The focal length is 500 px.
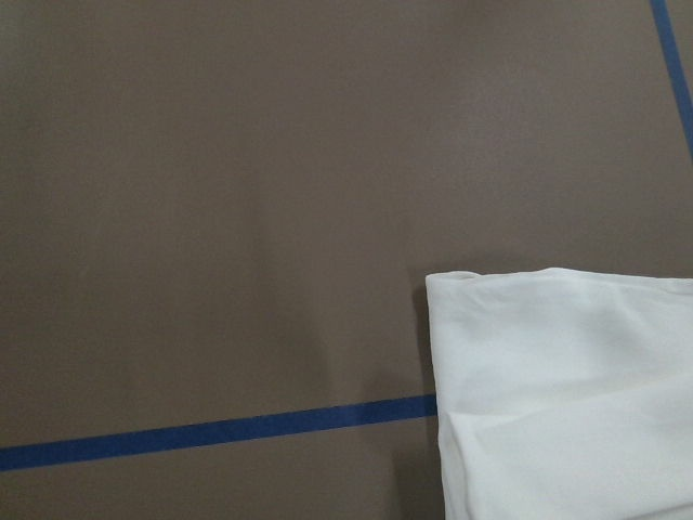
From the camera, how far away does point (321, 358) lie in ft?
0.788

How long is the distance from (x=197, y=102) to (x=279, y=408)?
0.161 m

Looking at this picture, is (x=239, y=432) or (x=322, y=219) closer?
(x=239, y=432)

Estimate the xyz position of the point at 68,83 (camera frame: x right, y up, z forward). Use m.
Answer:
(-0.144, 0.092, 0.259)

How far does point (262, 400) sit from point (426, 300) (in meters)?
0.092

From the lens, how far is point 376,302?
0.248 metres

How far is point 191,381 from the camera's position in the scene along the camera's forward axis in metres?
0.234

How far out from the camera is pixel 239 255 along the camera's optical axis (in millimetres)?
249

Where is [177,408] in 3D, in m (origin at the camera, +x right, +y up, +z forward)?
(-0.078, -0.067, 0.232)

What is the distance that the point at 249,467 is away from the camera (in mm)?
228

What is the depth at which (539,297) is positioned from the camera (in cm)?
25.1

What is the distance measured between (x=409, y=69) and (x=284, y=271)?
0.131 meters

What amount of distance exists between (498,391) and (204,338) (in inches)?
5.59

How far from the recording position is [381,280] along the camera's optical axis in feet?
0.823

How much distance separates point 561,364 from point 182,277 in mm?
189

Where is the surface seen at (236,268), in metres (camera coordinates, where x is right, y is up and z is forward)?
(-0.054, -0.003, 0.247)

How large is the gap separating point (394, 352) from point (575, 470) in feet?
0.325

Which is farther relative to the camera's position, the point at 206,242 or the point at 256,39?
the point at 256,39

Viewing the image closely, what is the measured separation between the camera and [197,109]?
262 mm

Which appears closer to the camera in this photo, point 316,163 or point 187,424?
point 187,424

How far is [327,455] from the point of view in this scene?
9.12 inches
